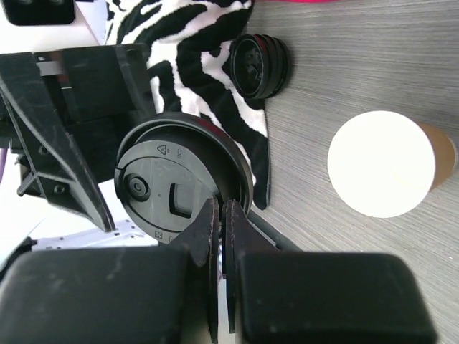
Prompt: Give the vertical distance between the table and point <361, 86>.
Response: approximately 0 mm

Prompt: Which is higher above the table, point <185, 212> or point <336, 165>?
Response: point <185, 212>

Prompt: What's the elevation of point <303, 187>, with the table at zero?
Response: approximately 0 mm

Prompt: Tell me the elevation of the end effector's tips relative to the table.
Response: approximately 240 mm

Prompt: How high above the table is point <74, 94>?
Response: approximately 295 mm

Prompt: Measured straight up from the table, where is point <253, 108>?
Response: approximately 21 mm

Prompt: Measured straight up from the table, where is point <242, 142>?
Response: approximately 30 mm

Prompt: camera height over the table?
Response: approximately 320 mm

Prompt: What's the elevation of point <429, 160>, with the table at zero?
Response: approximately 90 mm

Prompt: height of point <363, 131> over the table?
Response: approximately 89 mm

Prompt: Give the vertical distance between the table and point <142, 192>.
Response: approximately 270 mm

